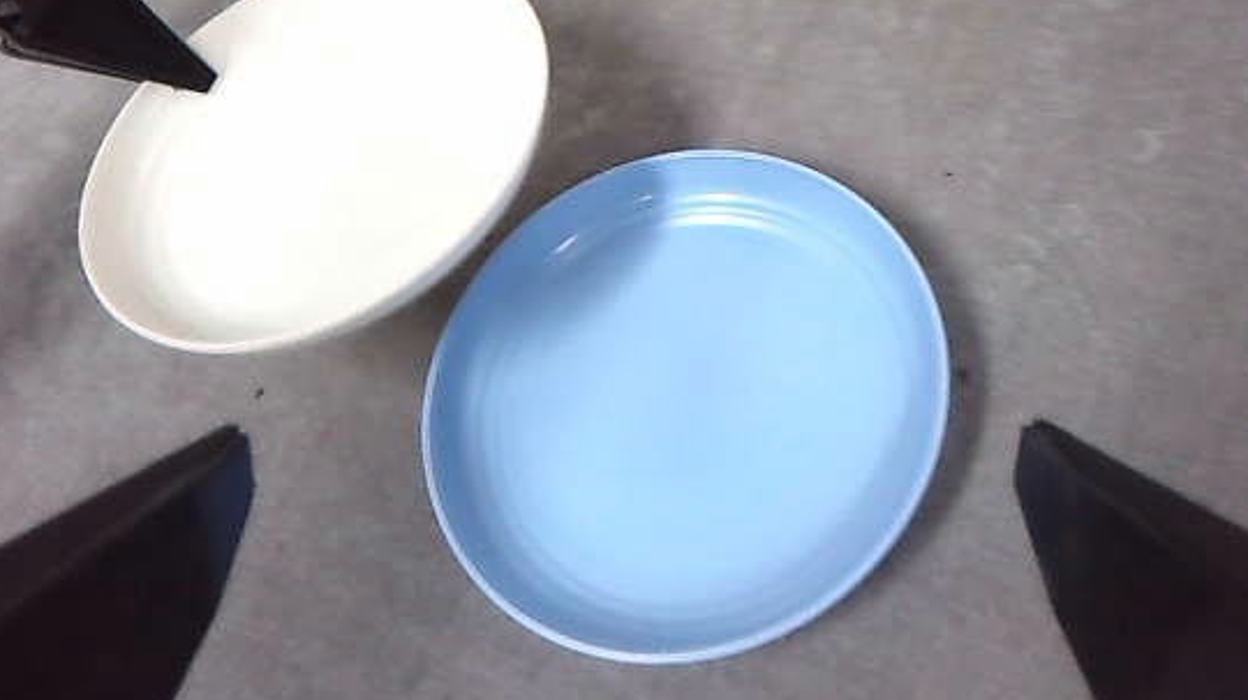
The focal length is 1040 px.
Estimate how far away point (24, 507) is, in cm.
47.1
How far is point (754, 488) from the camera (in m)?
0.373
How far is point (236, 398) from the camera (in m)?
0.467
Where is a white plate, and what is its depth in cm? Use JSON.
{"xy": [317, 146], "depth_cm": 44.8}
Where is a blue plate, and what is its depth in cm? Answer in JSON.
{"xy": [689, 400], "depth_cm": 39.6}
